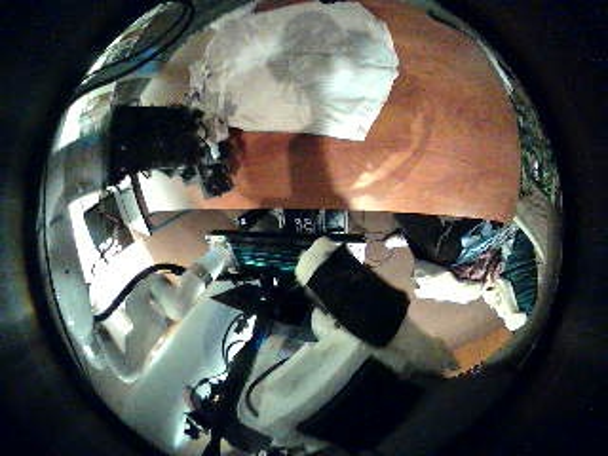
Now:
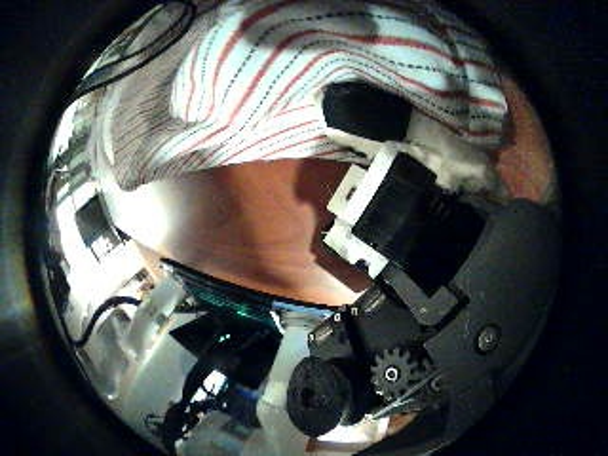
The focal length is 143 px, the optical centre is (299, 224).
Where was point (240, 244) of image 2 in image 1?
[327, 180]
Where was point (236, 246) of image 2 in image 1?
[325, 181]
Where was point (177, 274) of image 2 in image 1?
[228, 242]
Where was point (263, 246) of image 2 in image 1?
[338, 179]
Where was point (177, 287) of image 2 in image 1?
[225, 255]
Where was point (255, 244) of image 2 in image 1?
[335, 178]
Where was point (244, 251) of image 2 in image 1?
[328, 183]
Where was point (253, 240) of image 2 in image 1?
[334, 177]
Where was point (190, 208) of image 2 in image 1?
[304, 166]
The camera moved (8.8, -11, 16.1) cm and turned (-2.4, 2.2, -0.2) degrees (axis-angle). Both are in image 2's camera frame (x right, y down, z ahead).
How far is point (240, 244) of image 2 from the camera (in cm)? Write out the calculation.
In image 1: (327, 180)
Lens distortion: small
Corrected for the turn = (327, 180) rotated by (2.4, -2.2, 0.2) degrees = (322, 174)
Parallax in x = 322 - 240 = 82 px
Pixels from centre = 322 - 299 = 23 px
Depth = (focal length · move right - pixels from centre · move ahead) / parallax = (143 · 8.8 - 23 · 16.1) / 82 = (1258.4 - 370.3) / 82 = 888.1 / 82 = 10.8 cm
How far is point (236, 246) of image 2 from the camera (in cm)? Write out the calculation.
In image 1: (325, 181)
Lens distortion: small
Corrected for the turn = (325, 181) rotated by (2.4, -2.2, 0.2) degrees = (320, 175)
Parallax in x = 320 - 236 = 84 px
Pixels from centre = 320 - 299 = 21 px
Depth = (focal length · move right - pixels from centre · move ahead) / parallax = (143 · 8.8 - 21 · 16.1) / 84 = (1258.4 - 338.1) / 84 = 920.3 / 84 = 11.0 cm
